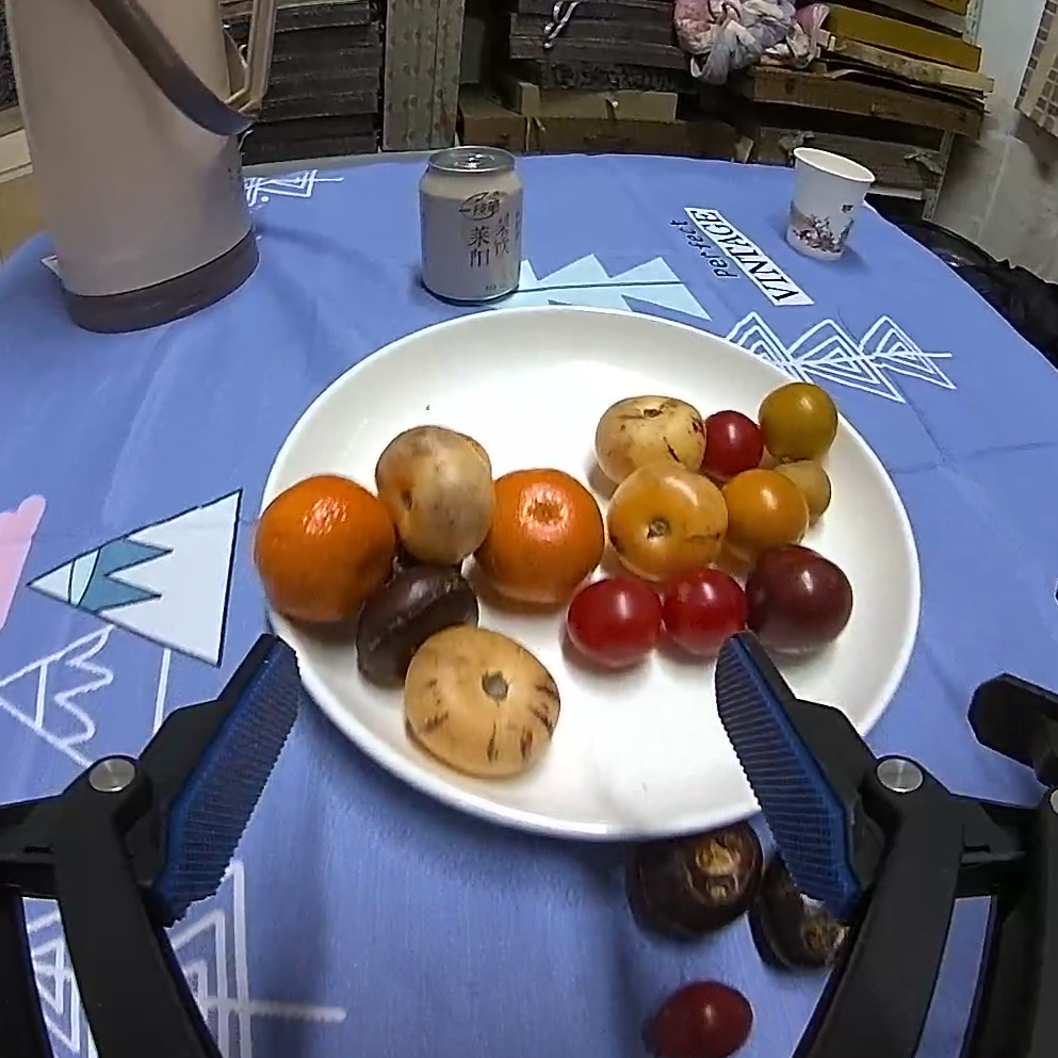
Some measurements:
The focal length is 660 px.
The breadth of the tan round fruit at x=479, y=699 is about 5 centimetres.
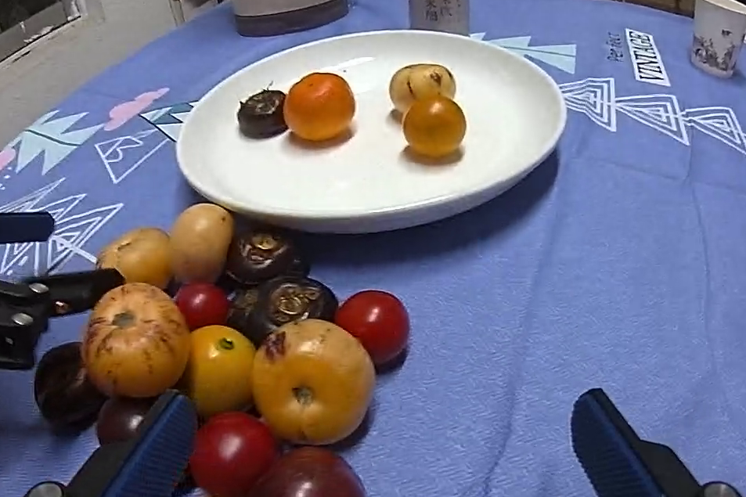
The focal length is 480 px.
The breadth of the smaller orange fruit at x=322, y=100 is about 5 centimetres.
